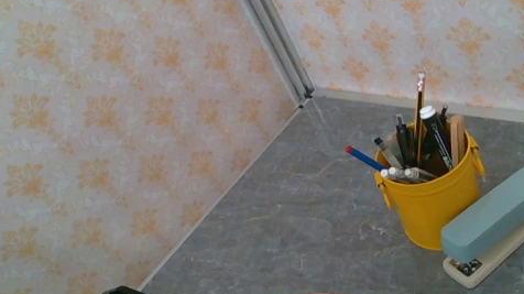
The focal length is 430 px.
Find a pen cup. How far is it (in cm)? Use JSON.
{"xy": [430, 204], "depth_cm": 42.8}
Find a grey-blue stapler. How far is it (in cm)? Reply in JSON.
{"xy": [482, 237], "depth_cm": 40.7}
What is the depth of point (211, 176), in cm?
80.4
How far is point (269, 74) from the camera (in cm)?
83.3
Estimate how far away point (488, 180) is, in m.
0.52
